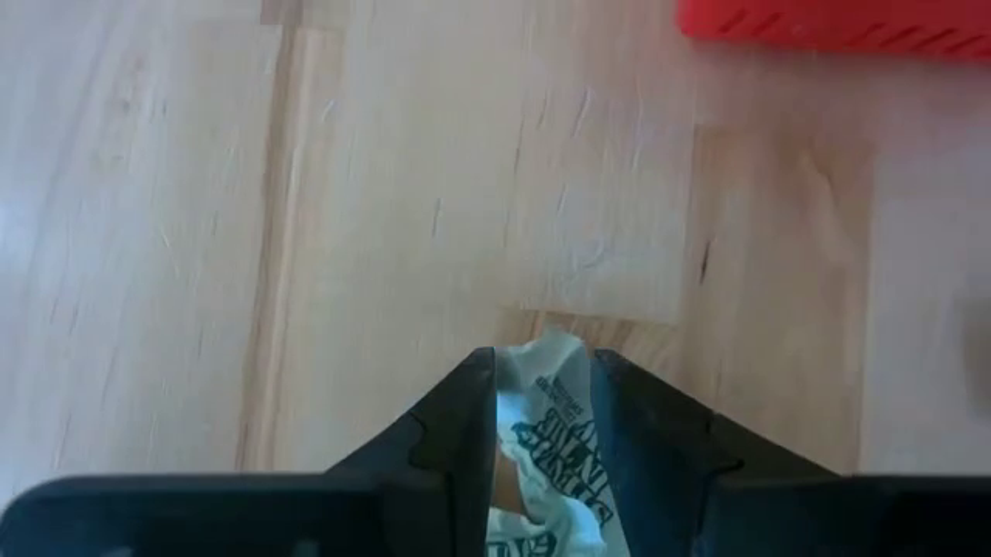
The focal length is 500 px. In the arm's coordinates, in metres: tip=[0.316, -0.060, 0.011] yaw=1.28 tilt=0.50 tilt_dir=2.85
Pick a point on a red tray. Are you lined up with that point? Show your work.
Red tray: pixel (937, 28)
Spot straight below the gripper: (545, 371)
Gap right in the image: about 0.079 m
Gap up in the image: about 0.070 m
Image right, in the arm's axes = (cos(yaw), sin(yaw)) = (cos(1.28), sin(1.28)) = (0.287, 0.958)
Image up, in the arm's axes = (-sin(yaw), cos(yaw)) = (-0.958, 0.287)
Move = gap right * image right + gap up * image up = 0.079 * (0.287, 0.958) + 0.070 * (-0.958, 0.287) = (-0.044, 0.096) m
Target = tip + move = (0.316, -0.060) + (-0.044, 0.096) = (0.272, 0.036) m
Length of the move = sqrt((-0.044)^2 + 0.096^2) = 0.106 m
Lined up (within 0.02 m)? 0.106 >= 0.02, so no
